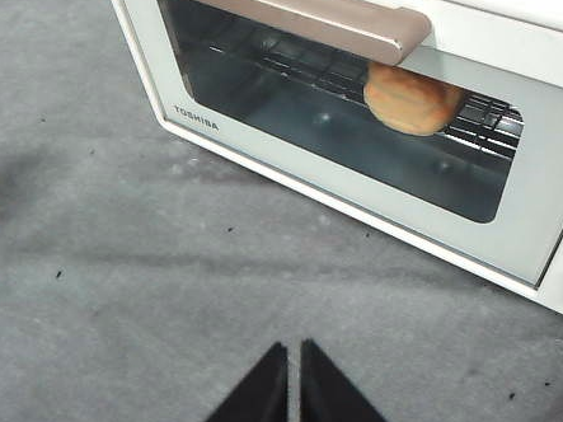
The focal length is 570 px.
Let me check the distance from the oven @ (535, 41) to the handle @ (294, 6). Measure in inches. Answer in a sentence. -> My estimate is 3.8in.
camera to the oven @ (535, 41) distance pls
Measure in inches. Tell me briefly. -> About 8.5in from the camera.
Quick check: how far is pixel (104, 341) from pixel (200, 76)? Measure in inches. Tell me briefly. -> Somewhere around 7.4in.
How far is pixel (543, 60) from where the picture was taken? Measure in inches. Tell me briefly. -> Roughly 8.6in.
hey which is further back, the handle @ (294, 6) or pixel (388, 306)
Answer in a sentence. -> The farther one is pixel (388, 306).
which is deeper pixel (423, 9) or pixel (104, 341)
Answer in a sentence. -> The more distant is pixel (104, 341).
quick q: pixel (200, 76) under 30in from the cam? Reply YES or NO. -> YES.
